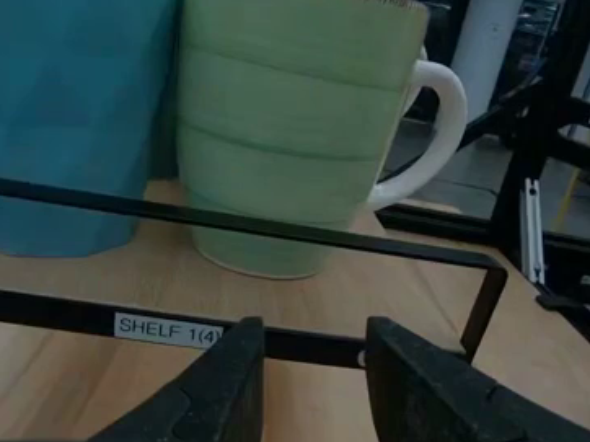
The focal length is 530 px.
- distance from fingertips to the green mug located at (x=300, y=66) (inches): 3.7
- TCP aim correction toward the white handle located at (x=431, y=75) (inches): right by 2.1, then up by 2.0
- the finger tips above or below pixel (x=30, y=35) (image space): below
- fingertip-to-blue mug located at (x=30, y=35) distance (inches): 4.9
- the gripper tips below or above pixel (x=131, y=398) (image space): above
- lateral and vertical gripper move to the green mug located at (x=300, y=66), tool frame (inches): left by 0.1, then up by 2.1
